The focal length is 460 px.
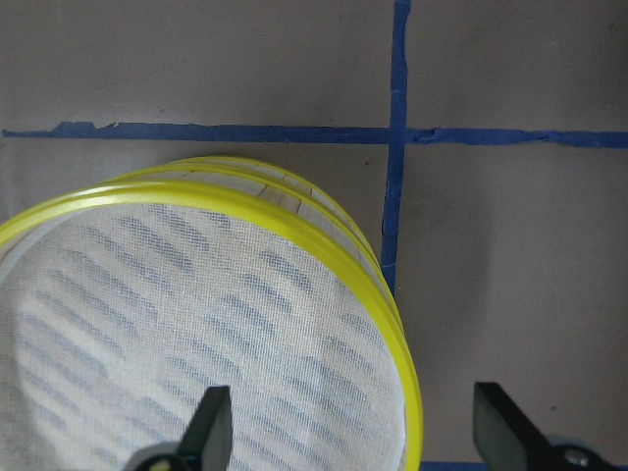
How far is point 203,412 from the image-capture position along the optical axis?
0.425 ft

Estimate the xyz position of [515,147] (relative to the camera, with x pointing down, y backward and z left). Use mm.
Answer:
(-54, -280, -122)

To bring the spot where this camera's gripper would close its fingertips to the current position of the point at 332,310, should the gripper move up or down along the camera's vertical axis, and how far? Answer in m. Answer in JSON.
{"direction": "up", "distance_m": 0.022}

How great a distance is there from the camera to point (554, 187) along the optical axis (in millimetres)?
285

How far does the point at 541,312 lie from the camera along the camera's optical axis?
0.304 metres

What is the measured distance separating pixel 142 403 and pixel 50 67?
0.677ft

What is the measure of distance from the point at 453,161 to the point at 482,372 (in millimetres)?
147

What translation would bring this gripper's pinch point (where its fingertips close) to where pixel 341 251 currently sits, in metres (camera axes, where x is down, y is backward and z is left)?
(-0.051, -0.017, 0.002)

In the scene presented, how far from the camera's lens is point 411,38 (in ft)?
0.876

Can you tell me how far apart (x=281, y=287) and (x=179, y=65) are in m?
0.155

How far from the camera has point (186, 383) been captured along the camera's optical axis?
0.226 meters

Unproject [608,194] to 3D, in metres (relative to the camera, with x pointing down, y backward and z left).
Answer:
(-0.026, -0.285, -0.183)

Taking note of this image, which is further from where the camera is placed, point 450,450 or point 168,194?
point 450,450

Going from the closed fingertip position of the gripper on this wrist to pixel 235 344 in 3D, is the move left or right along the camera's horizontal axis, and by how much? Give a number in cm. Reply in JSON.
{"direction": "left", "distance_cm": 5.1}

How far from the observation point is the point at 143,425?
0.232 metres

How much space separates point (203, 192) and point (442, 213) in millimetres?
168

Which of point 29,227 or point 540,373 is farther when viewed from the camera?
point 540,373

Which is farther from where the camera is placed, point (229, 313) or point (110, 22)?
point (110, 22)

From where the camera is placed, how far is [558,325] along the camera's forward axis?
0.306m

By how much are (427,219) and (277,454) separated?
0.535ft

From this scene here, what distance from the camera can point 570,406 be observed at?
32.0cm

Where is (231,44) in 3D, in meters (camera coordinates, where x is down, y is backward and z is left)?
(-0.113, -0.270, 0.050)

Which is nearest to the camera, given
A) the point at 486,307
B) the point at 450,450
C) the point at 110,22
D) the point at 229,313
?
the point at 229,313

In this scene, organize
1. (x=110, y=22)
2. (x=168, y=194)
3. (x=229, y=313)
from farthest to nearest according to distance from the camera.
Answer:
1. (x=110, y=22)
2. (x=229, y=313)
3. (x=168, y=194)

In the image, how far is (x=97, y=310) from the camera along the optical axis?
8.59 inches

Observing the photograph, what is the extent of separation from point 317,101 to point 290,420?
181 millimetres

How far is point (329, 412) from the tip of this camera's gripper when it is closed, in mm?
73
